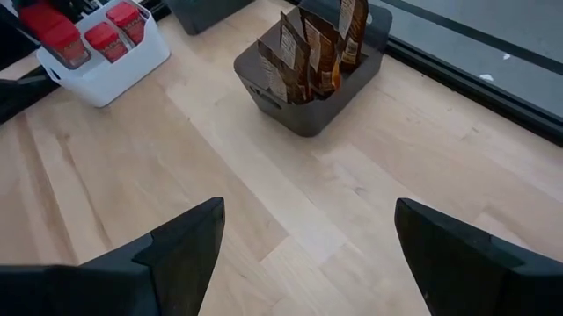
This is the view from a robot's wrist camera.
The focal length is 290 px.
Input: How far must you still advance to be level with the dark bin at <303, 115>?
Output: I'd say 248 millimeters.
